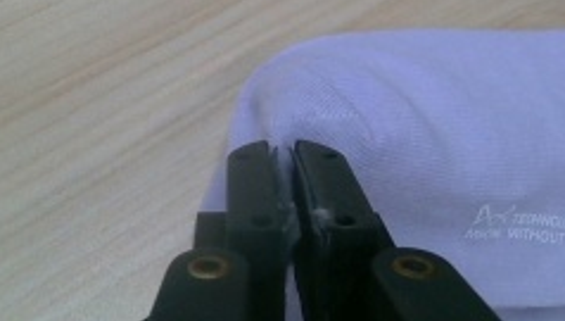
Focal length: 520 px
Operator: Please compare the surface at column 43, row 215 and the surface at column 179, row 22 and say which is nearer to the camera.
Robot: the surface at column 43, row 215
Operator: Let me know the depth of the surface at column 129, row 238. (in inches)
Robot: roughly 5.1 inches
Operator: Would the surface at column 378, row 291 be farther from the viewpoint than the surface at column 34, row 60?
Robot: no
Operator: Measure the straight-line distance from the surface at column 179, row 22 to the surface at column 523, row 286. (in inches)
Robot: roughly 4.8 inches
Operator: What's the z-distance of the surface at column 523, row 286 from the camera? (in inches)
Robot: roughly 5.3 inches
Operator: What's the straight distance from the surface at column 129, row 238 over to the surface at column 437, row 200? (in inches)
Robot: roughly 3.0 inches
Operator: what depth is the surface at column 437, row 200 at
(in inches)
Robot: roughly 5.0 inches
